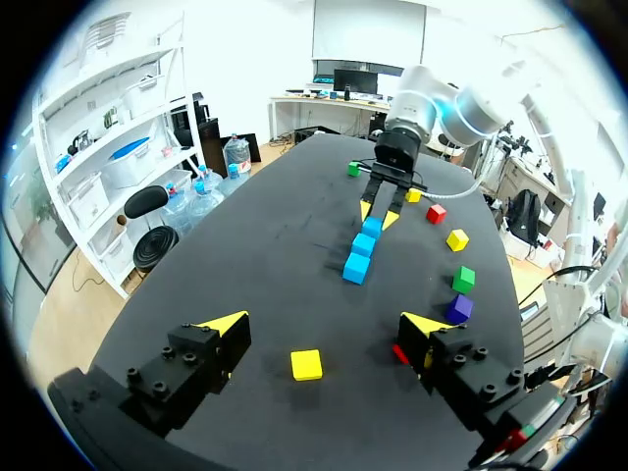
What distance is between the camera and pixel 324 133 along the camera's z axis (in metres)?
0.819

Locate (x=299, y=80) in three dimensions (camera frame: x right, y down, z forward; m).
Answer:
(-0.402, -2.663, 2.692)

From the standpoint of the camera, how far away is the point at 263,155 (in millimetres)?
2422

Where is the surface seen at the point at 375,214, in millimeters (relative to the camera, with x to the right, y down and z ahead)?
(107, -53, 419)

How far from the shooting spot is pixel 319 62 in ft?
8.295

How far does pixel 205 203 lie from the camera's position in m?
1.062

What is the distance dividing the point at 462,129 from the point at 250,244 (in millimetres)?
452

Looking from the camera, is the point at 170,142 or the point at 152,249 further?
the point at 170,142

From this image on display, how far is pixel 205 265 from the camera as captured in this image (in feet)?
1.009

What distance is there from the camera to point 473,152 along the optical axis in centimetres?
207.6

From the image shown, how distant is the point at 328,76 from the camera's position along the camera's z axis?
8.570 ft

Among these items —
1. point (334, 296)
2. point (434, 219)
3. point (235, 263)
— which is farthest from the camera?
point (434, 219)

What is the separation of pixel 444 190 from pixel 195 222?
1.239 metres

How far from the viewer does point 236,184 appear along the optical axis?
4.062 ft

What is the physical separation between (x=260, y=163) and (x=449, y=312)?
7.900 ft

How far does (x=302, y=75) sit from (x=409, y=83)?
11.316ft

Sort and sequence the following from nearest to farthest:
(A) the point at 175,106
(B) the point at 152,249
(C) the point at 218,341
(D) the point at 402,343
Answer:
(C) the point at 218,341, (D) the point at 402,343, (B) the point at 152,249, (A) the point at 175,106

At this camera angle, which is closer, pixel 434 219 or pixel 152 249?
pixel 434 219

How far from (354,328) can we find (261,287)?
0.469ft

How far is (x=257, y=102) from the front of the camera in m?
2.259

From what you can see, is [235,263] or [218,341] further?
[235,263]

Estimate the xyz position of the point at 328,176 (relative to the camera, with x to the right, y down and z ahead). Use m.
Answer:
(0.012, -0.170, 0.531)

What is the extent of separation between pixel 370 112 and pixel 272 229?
3.049 meters
